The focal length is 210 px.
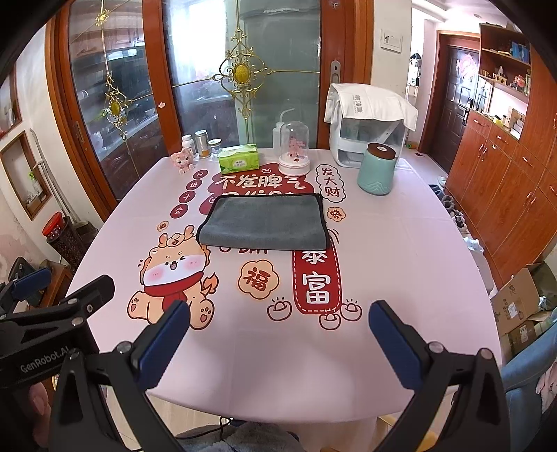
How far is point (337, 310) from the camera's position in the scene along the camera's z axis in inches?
14.39

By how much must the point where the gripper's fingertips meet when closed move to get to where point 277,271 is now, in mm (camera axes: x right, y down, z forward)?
(-4, 29, 298)

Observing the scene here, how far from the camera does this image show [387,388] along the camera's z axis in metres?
0.257

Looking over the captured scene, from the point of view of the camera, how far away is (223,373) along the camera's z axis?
29.1 cm

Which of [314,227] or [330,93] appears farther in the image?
[330,93]

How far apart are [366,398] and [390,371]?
66mm

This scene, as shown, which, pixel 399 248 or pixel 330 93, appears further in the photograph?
pixel 330 93

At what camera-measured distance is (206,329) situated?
34.5 cm

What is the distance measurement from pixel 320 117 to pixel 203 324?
81.6 cm

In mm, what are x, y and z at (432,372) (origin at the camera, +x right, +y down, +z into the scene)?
(57, 49, 51)

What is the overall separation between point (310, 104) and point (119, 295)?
90.0 cm

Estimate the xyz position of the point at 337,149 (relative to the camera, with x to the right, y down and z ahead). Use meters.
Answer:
(0.198, -0.305, 0.662)

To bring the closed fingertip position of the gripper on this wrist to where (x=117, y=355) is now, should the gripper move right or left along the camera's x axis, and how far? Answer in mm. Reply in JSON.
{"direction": "left", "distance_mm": 67}

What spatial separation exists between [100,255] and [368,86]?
98.9 centimetres

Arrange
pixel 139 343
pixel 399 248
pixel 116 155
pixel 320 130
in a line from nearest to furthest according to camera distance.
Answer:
1. pixel 139 343
2. pixel 399 248
3. pixel 320 130
4. pixel 116 155

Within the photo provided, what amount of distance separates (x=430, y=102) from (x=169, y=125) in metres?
3.341

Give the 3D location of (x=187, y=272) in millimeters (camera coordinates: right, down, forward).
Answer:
(-200, 72, 429)

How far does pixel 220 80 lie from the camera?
63.9 cm

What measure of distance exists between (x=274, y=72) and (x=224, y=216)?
0.592 meters

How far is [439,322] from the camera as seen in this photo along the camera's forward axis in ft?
1.055

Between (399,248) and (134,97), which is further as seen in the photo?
(134,97)

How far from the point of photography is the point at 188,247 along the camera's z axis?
0.477 meters

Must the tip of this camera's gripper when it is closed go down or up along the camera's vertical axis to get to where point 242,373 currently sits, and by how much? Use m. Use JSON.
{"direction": "down", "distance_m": 0.182}

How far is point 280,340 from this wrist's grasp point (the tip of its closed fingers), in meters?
0.244

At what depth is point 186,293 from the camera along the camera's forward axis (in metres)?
0.394

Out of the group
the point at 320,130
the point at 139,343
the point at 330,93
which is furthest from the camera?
the point at 320,130

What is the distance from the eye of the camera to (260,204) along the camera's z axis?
1.831ft
